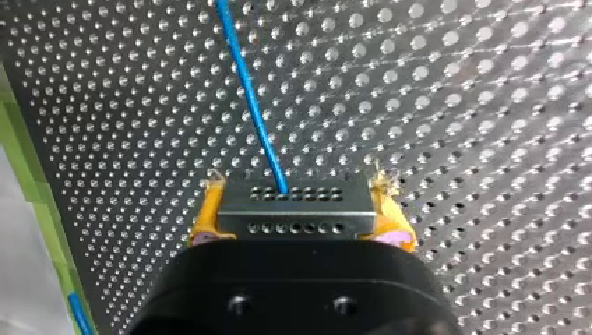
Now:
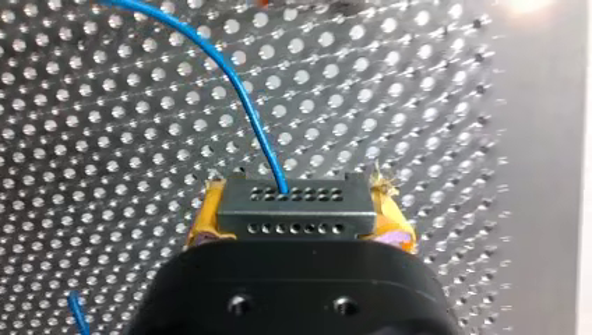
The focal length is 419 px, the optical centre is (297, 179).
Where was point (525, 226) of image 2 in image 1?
out of view
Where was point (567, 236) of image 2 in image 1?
out of view
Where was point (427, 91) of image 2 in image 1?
out of view
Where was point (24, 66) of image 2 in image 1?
[418, 120]
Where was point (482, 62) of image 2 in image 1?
out of view
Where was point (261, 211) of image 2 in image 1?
moved
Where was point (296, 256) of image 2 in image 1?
on the gripper
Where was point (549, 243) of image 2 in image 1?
out of view
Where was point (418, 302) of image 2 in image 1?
on the gripper
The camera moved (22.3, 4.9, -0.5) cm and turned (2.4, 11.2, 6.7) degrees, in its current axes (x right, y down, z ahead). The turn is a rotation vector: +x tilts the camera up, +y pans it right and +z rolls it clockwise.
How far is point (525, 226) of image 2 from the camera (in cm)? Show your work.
Same point in image 1: out of view, so can't triangulate
Depth by eye ≈ 32.3 cm
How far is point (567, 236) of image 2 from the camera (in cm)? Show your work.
Same point in image 1: out of view, so can't triangulate
Depth by eye ≈ 32.1 cm
